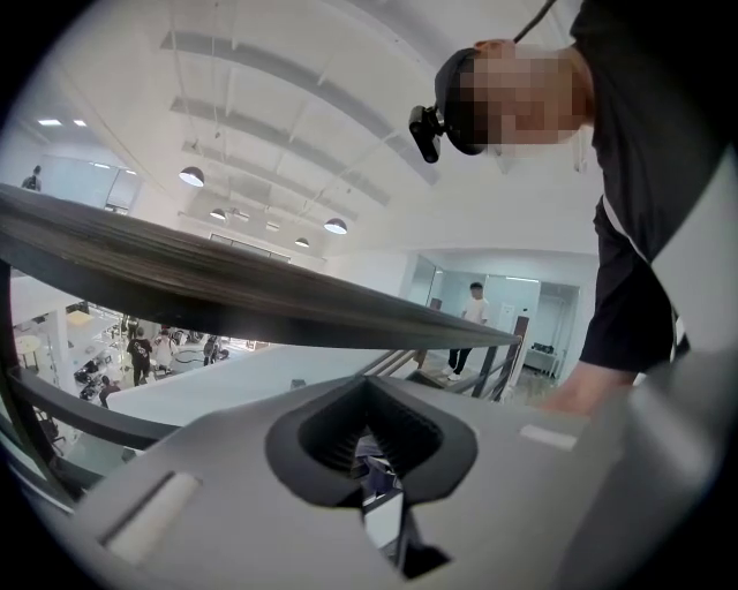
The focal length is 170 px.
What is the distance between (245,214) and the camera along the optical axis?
455.0 centimetres

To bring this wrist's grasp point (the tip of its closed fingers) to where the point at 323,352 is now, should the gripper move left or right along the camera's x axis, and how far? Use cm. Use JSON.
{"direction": "left", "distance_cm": 49.9}

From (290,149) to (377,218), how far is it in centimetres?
269.6

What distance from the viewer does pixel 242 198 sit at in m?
4.834

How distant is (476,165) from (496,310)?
3.098m

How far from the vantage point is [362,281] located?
471.6cm

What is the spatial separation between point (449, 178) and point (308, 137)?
9.243ft

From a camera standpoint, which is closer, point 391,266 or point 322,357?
point 322,357

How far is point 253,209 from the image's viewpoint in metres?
5.251

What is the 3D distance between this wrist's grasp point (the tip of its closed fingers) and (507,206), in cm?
307.2

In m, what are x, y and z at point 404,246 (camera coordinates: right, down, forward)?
(0.755, -1.006, 3.503)

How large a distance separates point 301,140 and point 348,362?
13.363 feet

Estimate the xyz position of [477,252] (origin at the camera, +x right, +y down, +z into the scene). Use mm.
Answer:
(1771, -667, 2489)

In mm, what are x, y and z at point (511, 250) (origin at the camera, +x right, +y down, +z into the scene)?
(1923, -586, 1909)

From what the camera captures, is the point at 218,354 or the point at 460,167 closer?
the point at 460,167

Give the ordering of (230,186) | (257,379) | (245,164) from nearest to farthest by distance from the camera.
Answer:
(257,379)
(245,164)
(230,186)

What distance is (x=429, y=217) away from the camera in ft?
10.311

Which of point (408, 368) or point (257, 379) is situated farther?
point (408, 368)

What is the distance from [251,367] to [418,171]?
386.7cm

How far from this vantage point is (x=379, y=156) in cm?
279.5

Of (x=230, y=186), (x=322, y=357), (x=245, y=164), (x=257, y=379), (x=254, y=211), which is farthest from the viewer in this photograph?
(x=254, y=211)

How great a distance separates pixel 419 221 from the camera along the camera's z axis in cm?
333.7

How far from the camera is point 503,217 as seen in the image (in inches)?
80.41

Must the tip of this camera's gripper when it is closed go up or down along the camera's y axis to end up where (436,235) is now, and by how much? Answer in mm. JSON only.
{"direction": "up", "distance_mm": 1132}

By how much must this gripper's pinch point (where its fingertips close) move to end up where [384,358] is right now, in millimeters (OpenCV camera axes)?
(227, 861, 2245)

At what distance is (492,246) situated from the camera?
210.5 cm

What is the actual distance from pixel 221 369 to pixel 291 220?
6.180 m
